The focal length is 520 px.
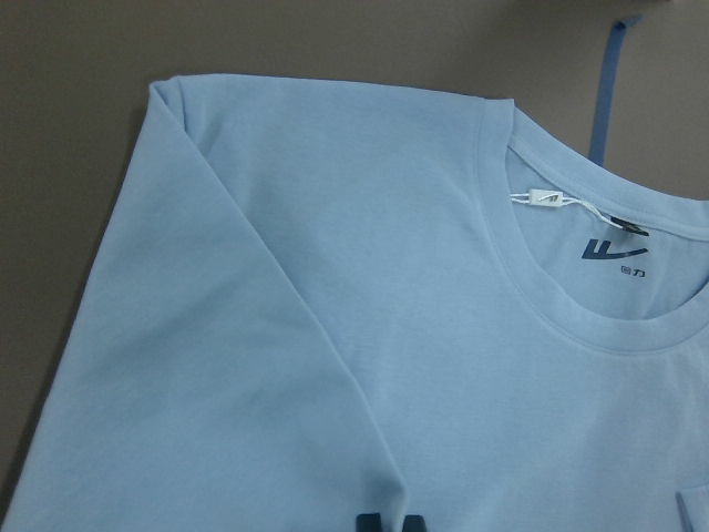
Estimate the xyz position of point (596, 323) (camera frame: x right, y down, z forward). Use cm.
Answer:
(12.5, 2.8, 26.6)

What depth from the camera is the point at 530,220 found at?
26.3cm

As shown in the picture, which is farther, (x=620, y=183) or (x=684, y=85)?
(x=684, y=85)

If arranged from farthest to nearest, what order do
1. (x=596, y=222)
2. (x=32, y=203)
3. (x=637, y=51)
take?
(x=637, y=51), (x=596, y=222), (x=32, y=203)

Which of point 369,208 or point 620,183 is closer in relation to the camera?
point 369,208

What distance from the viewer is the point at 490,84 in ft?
0.881

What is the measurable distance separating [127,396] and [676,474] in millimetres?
270

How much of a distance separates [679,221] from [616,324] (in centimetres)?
7.9

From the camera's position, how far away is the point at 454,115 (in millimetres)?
258

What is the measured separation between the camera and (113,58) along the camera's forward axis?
21.3cm

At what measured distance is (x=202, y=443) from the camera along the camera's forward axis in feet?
0.648

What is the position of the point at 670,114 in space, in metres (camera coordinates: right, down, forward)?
(0.188, -0.092, 0.305)

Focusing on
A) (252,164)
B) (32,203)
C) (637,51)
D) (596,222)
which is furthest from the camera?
(637,51)

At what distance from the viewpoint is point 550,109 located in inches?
10.94

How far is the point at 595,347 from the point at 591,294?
0.090 ft

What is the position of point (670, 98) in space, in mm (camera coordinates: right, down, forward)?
(189, -102, 307)

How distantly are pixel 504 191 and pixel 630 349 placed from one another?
10.7cm

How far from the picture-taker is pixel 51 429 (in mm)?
183

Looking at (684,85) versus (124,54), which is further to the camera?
(684,85)

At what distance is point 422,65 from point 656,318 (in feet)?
0.600

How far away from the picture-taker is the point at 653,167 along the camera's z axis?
0.295 m

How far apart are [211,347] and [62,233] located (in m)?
0.071

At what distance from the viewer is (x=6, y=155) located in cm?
19.5
